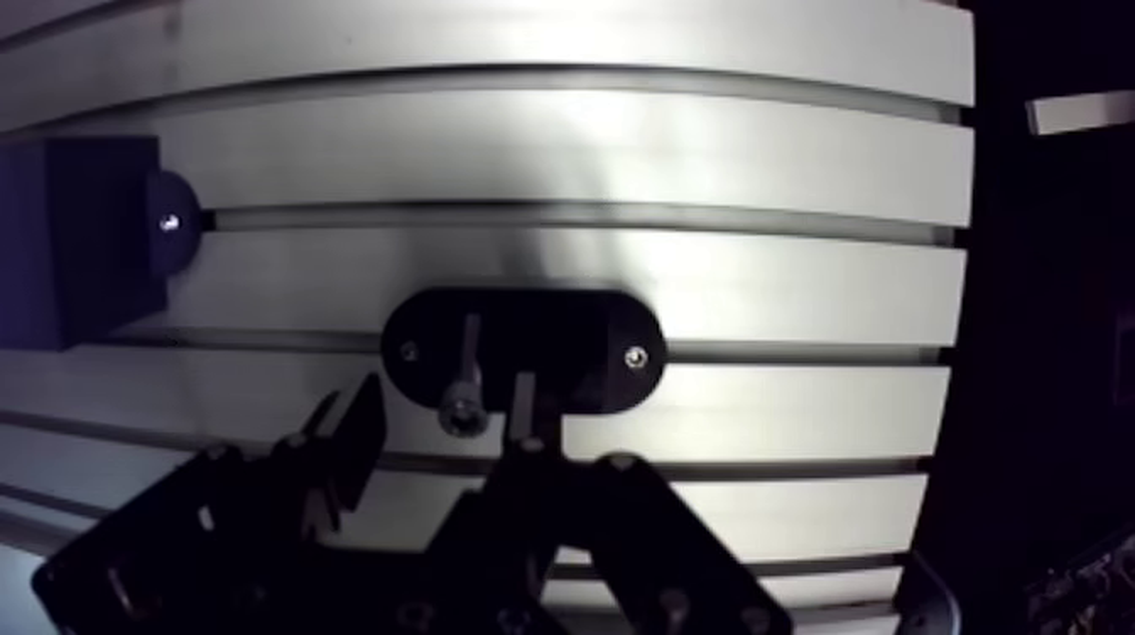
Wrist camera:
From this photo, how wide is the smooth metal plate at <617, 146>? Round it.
4 cm
